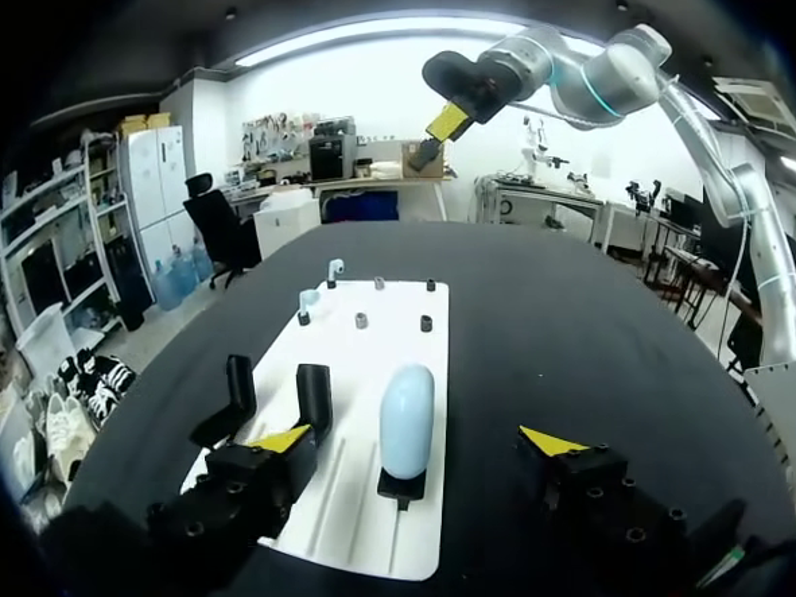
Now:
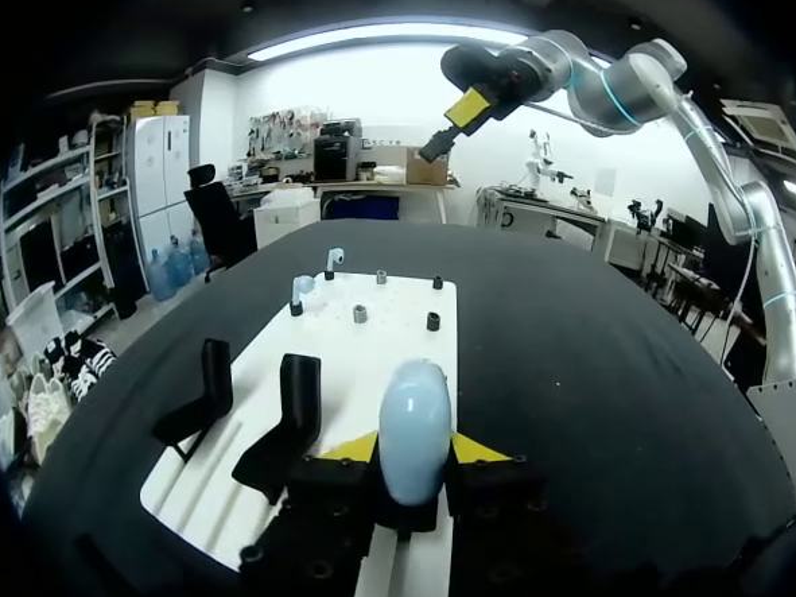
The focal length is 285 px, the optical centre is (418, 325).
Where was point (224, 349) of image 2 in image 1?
[246, 364]
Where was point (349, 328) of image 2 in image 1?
[352, 334]
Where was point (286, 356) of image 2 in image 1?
[300, 366]
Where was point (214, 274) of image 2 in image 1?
[219, 280]
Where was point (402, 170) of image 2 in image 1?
[398, 165]
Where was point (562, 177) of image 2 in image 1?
[558, 162]
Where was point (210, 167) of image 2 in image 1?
[207, 176]
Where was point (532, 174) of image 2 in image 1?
[528, 161]
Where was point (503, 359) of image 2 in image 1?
[490, 355]
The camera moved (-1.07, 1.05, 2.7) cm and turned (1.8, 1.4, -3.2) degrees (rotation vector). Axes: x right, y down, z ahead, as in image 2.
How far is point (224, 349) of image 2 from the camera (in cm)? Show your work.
In image 1: (246, 364)
Lens distortion: too large to triangulate
Estimated depth ≈ 13.3 cm
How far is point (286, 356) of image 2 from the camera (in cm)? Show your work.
In image 1: (300, 366)
Lens distortion: too large to triangulate
Estimated depth ≈ 13.0 cm
